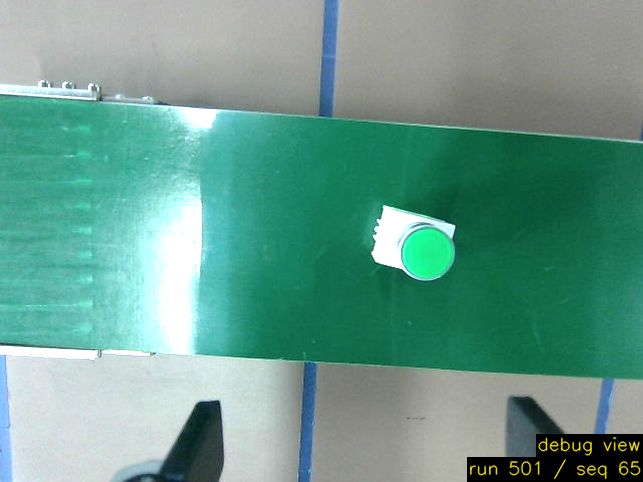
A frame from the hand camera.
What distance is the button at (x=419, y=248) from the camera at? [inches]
roughly 9.5 in

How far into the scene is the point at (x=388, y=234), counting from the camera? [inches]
roughly 10.7 in

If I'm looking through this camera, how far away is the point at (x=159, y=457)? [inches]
roughly 14.8 in

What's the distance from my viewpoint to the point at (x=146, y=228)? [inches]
roughly 11.0 in

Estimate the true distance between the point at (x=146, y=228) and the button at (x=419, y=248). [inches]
roughly 6.4 in

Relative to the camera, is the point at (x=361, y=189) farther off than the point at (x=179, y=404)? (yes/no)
no

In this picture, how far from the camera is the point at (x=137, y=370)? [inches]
roughly 14.3 in

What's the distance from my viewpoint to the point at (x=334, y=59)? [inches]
roughly 13.1 in

